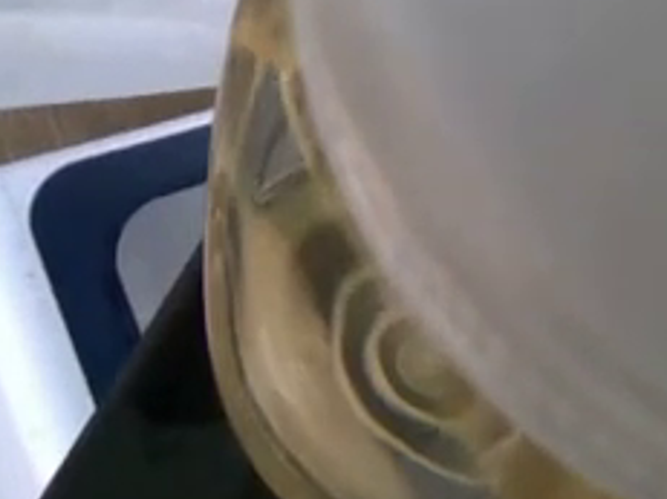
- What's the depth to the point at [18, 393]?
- Its depth is about 15.4 cm.
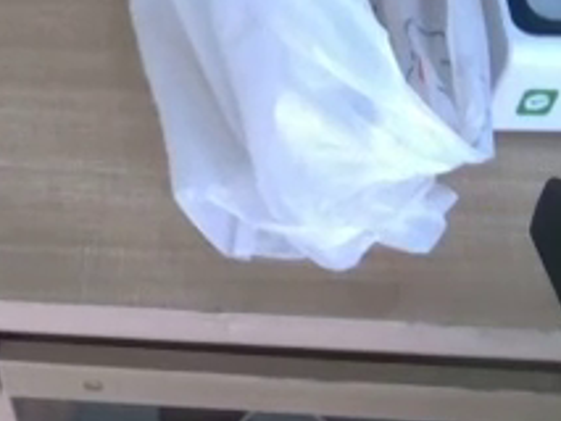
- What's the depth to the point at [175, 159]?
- Its depth is about 38.7 cm.
